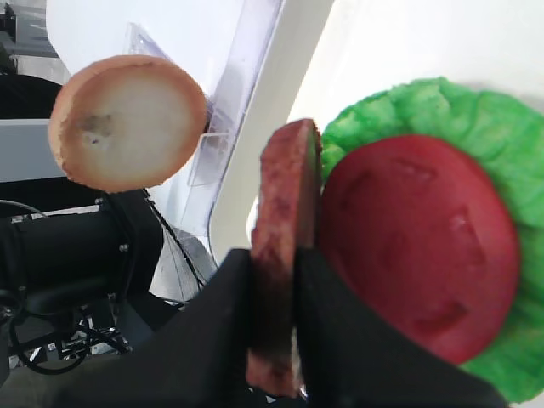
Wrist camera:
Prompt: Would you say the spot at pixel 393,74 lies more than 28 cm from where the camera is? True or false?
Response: false

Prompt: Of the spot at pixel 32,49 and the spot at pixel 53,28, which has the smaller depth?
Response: the spot at pixel 53,28

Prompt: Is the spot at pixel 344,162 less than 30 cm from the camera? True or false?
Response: true

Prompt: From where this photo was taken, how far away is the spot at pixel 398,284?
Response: 15.3 cm

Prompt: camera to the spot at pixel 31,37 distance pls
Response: 108.0 cm

